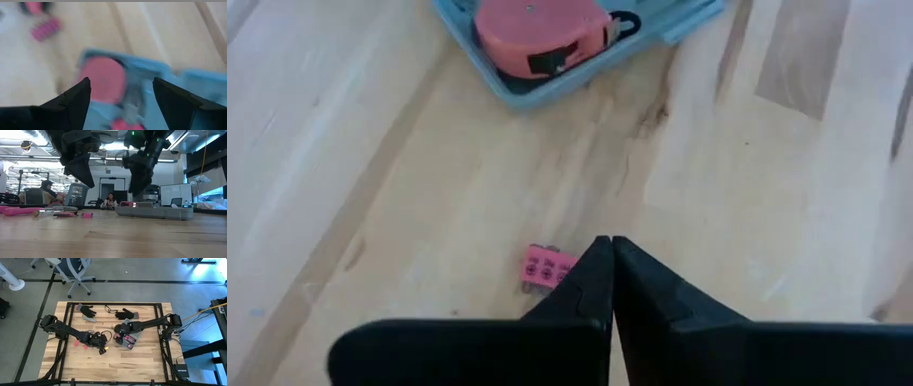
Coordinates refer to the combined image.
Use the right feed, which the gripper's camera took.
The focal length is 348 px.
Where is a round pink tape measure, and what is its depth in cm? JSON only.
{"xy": [538, 32], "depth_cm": 17.7}
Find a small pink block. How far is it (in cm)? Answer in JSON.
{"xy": [546, 267], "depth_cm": 17.1}
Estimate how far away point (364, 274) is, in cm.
17.2
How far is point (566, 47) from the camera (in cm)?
17.9
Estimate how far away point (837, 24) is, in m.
0.22
